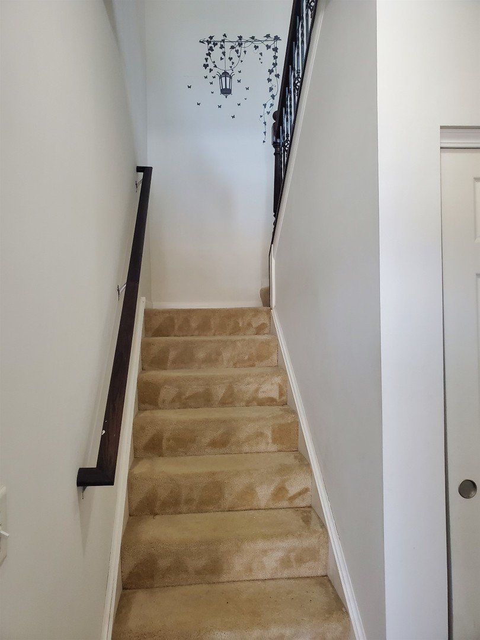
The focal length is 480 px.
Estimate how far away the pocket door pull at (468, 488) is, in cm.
150.7
